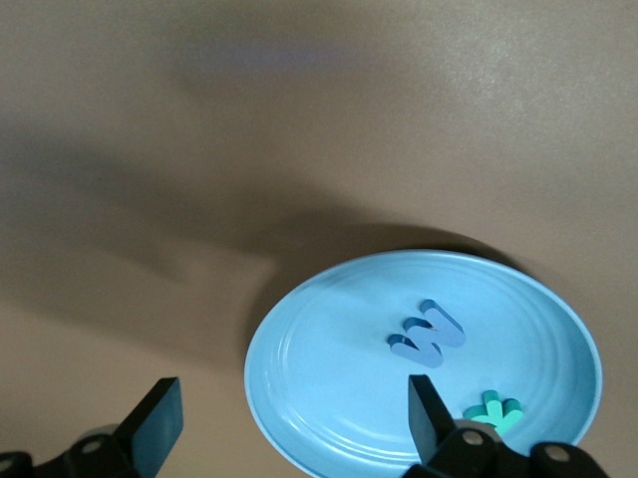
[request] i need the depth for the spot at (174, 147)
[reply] 19.5 centimetres, roughly.
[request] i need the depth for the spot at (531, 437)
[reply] 23.7 centimetres, roughly.
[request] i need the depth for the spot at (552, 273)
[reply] 20.2 centimetres, roughly.
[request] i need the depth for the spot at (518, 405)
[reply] 23.5 centimetres, roughly.
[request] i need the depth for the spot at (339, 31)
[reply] 16.4 centimetres, roughly.
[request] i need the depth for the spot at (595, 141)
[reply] 17.2 centimetres, roughly.
